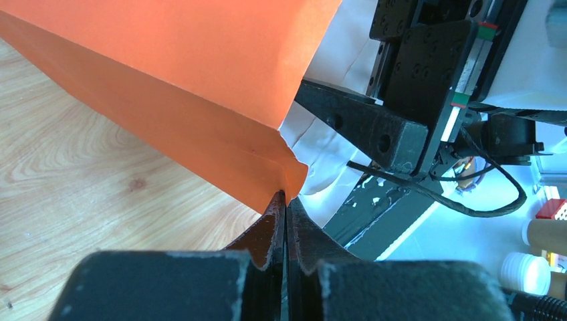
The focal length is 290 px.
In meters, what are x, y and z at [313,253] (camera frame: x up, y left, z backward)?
(-0.024, -0.006, -0.075)

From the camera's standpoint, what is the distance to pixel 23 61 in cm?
25.1

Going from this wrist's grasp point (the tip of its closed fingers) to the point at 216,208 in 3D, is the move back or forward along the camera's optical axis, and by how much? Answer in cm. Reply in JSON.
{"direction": "forward", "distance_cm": 18.3}

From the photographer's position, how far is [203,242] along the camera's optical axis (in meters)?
0.325

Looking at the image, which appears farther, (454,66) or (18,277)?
(18,277)

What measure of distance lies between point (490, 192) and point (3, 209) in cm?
77.3

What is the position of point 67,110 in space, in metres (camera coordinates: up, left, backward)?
(0.049, 0.206, -0.265)

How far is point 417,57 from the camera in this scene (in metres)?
0.127

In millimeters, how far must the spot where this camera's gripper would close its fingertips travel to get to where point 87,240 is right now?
233

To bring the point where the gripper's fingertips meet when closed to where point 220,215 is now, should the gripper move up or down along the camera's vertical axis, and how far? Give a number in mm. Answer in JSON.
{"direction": "down", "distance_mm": 43}

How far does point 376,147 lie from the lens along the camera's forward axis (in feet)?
0.409

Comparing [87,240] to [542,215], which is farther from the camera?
[542,215]

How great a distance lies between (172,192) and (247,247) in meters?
0.256

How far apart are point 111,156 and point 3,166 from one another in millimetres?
79

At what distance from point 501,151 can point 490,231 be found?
0.263 metres

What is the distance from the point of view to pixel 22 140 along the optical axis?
25.0 cm

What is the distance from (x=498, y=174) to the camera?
632 mm

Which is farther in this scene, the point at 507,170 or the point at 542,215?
the point at 542,215

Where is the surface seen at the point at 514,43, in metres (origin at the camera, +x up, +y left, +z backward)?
(0.042, -0.078, -0.099)

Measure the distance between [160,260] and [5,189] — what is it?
12.22 inches

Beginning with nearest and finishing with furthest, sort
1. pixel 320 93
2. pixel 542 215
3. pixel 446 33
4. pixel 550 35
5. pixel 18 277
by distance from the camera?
pixel 550 35 < pixel 446 33 < pixel 320 93 < pixel 18 277 < pixel 542 215

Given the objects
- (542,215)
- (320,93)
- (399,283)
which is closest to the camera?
(399,283)

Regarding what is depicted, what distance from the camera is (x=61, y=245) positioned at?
262 mm

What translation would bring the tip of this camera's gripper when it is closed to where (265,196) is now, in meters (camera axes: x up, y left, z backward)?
(-0.001, 0.012, -0.012)

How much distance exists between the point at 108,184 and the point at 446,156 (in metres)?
0.524

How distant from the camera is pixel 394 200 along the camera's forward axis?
470mm

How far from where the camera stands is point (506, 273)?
2.036 ft
